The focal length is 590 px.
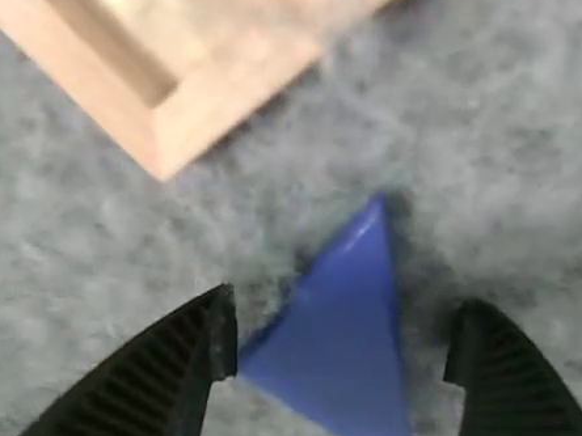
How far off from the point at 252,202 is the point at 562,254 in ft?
0.18

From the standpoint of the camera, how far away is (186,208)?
0.363ft

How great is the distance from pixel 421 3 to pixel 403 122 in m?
0.02

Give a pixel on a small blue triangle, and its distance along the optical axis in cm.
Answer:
[355,356], 11.8 cm

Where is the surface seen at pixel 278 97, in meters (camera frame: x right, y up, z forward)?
(-0.002, 0.020, 0.097)

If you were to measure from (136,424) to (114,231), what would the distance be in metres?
0.04

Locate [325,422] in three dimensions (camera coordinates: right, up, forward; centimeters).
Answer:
(0.7, -4.4, 12.8)

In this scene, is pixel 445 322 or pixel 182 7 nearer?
pixel 182 7

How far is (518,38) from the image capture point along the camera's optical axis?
0.09 m

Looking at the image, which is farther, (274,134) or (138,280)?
(138,280)

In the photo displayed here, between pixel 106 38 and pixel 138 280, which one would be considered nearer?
pixel 106 38

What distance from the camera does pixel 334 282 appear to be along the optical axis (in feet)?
0.36

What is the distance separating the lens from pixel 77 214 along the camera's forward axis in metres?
0.11

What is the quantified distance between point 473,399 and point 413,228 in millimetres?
30

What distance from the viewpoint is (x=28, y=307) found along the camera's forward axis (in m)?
0.13

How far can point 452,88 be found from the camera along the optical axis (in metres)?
0.09

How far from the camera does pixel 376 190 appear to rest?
0.10m

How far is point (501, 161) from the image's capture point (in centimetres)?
9.8

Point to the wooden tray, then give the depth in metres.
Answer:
(165, 94), 0.096 metres
